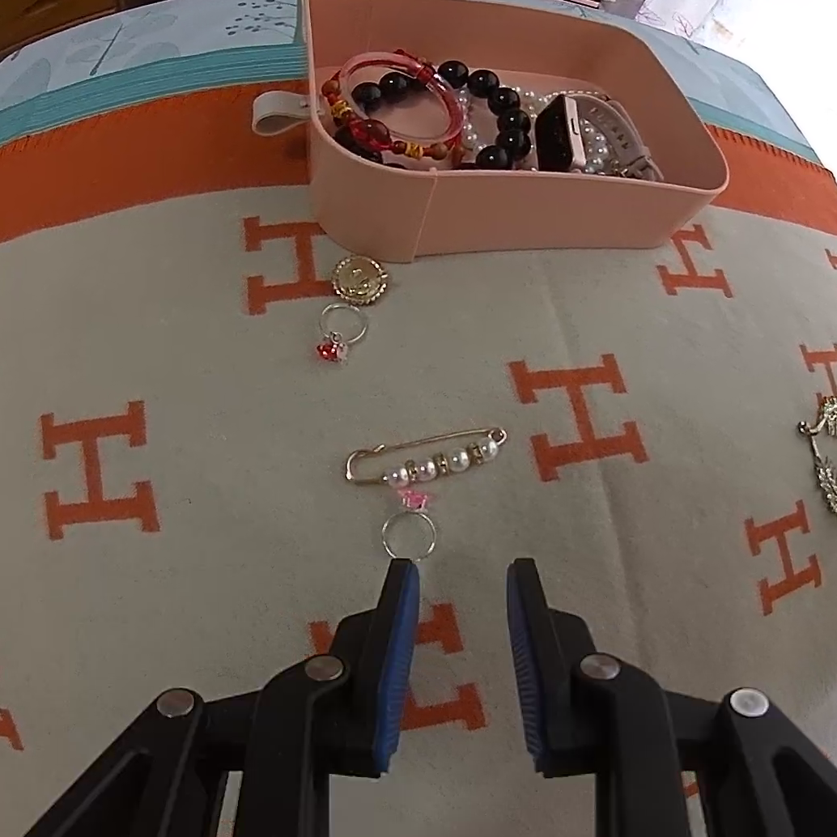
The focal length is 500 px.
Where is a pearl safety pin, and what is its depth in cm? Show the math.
Location: (457, 460)
Endpoints: (345, 474), (499, 447)
Apparent span = √((499 - 345)² + (474 - 447)²) = 156 px
Physical span ≈ 5.1 cm
Depth = focal length × physical span / apparent span = 500 × 5.1 / 156 = 16.3 cm
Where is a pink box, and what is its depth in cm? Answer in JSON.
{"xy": [389, 215], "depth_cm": 15.1}
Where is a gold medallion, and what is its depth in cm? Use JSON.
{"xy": [358, 278], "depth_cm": 16.7}
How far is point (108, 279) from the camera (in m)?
0.148
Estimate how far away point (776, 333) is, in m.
0.222
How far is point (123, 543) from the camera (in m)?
0.131
